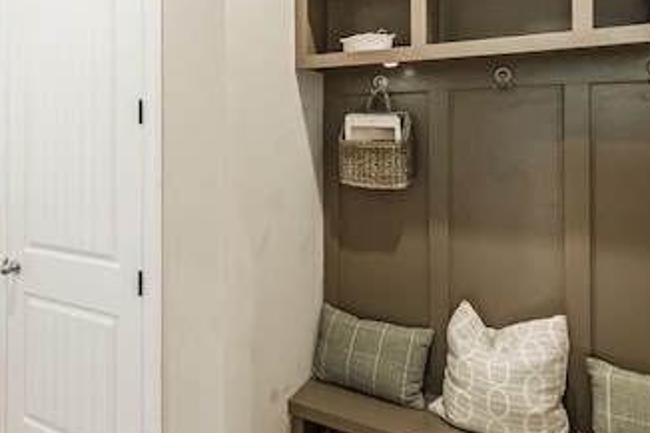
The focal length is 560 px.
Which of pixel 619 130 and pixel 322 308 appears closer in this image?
pixel 619 130

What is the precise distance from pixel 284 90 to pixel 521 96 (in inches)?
33.1

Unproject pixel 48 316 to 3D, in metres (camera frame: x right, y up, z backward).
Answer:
(-1.06, -0.39, -2.05)

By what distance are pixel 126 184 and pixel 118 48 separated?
474 mm

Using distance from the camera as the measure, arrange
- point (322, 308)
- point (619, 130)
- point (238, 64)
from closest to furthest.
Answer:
point (238, 64)
point (619, 130)
point (322, 308)

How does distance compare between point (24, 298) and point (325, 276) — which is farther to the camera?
point (325, 276)

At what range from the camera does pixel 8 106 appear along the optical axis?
2039 mm

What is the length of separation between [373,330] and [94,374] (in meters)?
1.07

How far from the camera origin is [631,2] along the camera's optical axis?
203cm

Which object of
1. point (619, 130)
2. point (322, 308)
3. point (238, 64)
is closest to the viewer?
point (238, 64)

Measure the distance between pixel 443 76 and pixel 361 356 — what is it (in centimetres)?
111

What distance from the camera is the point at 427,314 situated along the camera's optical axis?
2388 millimetres

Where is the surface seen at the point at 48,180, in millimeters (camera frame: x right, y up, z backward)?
(-1056, 129, -1993)

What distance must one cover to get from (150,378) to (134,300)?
26cm

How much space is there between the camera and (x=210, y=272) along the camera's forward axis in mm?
1763

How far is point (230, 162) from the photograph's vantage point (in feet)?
5.67

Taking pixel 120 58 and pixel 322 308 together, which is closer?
pixel 120 58

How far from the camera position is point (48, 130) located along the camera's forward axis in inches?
77.5

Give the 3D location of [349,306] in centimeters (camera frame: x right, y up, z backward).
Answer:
(8, -37, -250)

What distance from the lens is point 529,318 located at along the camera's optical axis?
226 cm

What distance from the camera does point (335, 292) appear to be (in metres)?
2.52

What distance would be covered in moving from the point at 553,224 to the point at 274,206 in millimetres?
971

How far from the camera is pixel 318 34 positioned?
2249mm
